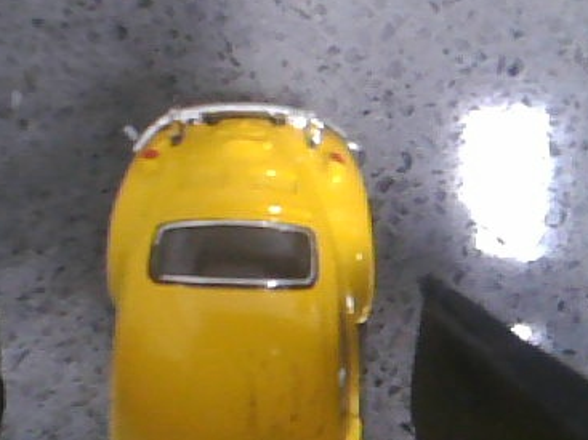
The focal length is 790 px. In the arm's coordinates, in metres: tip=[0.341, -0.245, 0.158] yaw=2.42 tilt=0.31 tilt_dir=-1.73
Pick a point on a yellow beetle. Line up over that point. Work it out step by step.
Yellow beetle: pixel (239, 252)
Going straight down, the gripper lands at: (197, 387)
Offset right in the picture ≈ 0.006 m
Offset up in the picture ≈ 0.021 m
Picture right, in the arm's axes = (cos(yaw), sin(yaw)) = (cos(2.42), sin(2.42)) = (-0.751, 0.661)
Picture up, in the arm's axes = (-sin(yaw), cos(yaw)) = (-0.661, -0.751)
Move = offset right × picture right + offset up × picture up = 0.006 × (-0.751, 0.661) + 0.021 × (-0.661, -0.751) = (-0.018, -0.012) m
Target = tip + move = (0.341, -0.245) + (-0.018, -0.012) = (0.323, -0.257) m
Distance to move = √((-0.018)² + (-0.012)²) = 0.022 m
Already lined up (within 0.02 m)? 0.022 ≥ 0.02, so no
